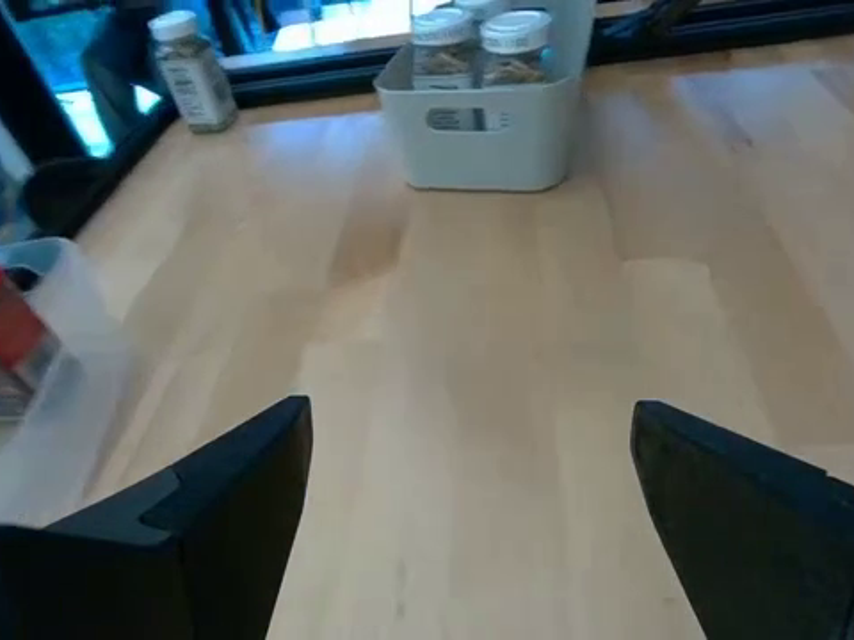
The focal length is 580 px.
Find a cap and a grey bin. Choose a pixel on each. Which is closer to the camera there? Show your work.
Cap: pixel (516, 32), depth ≈ 35.1 cm
Grey bin: pixel (513, 157), depth ≈ 39.8 cm
Comparison: 35.1 < 39.8
Answer: cap
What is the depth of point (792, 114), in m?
0.433
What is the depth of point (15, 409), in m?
0.330
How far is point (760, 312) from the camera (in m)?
0.302
